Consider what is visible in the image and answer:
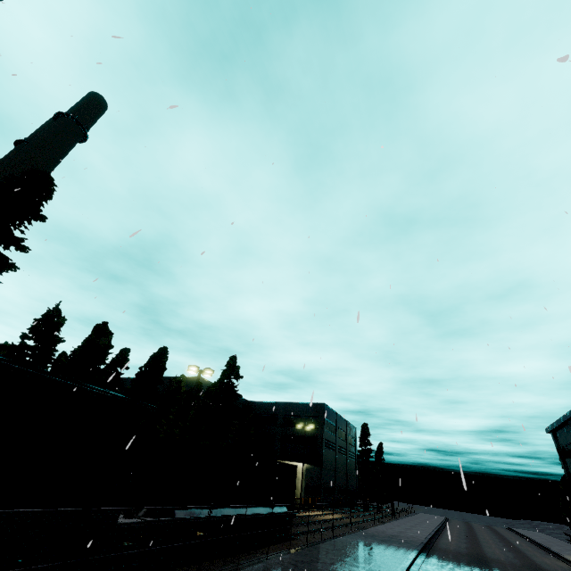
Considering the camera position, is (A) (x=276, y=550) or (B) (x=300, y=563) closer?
(B) (x=300, y=563)

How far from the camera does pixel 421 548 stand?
21.9 m

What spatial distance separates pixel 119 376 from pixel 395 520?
47037 millimetres

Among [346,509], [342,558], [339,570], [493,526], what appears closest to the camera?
[339,570]

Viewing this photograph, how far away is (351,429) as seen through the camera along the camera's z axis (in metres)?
66.0

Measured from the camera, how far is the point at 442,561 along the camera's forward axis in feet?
64.9

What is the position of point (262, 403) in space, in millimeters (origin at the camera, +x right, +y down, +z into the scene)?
(-4540, 23589, 56969)

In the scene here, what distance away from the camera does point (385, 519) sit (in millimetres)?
39969

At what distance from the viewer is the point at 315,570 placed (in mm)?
12828

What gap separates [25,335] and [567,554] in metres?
65.3

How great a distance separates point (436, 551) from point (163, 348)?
114 ft

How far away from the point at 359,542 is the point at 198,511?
15298mm

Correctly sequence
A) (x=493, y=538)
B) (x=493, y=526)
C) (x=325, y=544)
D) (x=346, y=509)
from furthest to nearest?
(x=493, y=526)
(x=346, y=509)
(x=493, y=538)
(x=325, y=544)

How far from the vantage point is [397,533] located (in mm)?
27734

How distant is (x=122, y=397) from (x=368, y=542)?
22.3 metres

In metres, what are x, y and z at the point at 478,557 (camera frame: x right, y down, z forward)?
(15.80, 22.23, 23.36)

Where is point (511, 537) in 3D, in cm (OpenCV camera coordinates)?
(3399, 3788, 4291)

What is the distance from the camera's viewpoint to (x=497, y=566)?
67.6ft

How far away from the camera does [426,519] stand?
163 feet

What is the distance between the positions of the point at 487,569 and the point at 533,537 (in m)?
40.5

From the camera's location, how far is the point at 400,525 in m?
35.7

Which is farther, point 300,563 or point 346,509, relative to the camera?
point 346,509

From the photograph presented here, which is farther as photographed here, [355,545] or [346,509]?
[346,509]
